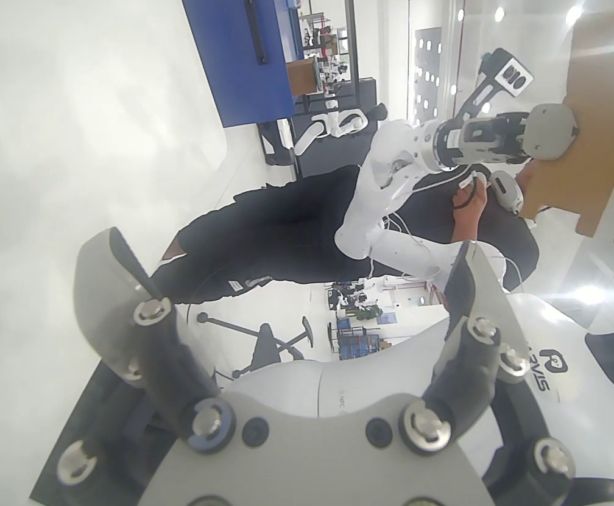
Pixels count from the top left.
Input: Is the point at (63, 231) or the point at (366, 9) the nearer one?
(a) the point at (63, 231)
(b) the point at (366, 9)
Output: a
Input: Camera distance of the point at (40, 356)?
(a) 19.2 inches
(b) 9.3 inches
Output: b
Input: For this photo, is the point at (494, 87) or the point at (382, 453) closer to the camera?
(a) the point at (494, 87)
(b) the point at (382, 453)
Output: b
